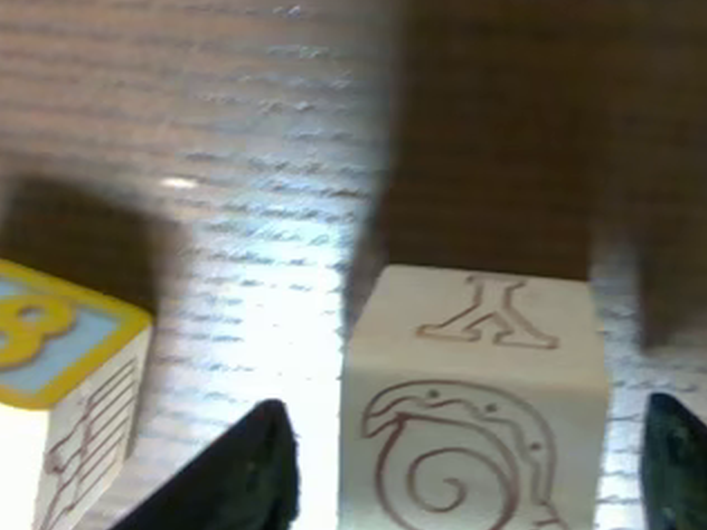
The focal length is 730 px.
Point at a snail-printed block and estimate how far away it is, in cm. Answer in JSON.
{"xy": [473, 410], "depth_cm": 8.6}
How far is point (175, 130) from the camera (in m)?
0.107
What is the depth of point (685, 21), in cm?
9.6
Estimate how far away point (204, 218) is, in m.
0.110
